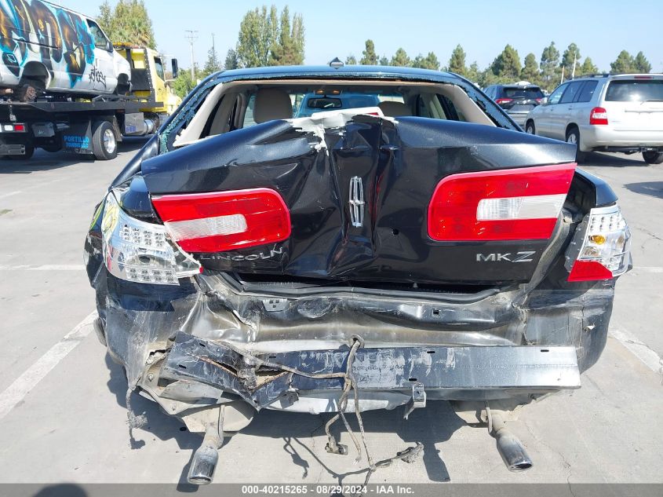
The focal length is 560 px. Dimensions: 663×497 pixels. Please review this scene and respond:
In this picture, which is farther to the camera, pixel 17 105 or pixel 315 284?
pixel 17 105

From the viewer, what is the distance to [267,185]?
6.67ft

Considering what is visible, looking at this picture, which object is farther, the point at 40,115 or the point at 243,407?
the point at 40,115

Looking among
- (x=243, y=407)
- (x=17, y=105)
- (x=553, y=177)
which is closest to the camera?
(x=553, y=177)

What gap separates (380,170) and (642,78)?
1063 centimetres

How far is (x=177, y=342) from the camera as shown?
210 centimetres

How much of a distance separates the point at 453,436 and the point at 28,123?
10920mm

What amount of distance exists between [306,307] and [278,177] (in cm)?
55

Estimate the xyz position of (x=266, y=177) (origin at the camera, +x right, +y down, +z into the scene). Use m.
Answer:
(-0.24, -0.26, 2.02)

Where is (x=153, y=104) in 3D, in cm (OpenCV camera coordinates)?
(-505, -409, 1578)

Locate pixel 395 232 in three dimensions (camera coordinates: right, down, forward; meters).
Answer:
(0.24, -0.06, 2.11)

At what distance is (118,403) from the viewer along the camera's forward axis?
299cm

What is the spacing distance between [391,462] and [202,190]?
52.5 inches

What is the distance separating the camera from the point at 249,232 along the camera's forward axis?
2.08 metres

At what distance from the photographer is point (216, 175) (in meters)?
1.99

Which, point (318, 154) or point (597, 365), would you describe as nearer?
point (318, 154)

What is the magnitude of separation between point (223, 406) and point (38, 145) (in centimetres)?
1213

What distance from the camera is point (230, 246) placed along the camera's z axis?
83.1 inches

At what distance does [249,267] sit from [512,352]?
1060 mm

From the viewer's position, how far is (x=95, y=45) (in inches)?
488

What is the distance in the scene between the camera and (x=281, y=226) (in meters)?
2.11

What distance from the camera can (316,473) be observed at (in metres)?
2.47

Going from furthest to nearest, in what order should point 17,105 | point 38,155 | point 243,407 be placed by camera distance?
point 38,155 > point 17,105 > point 243,407
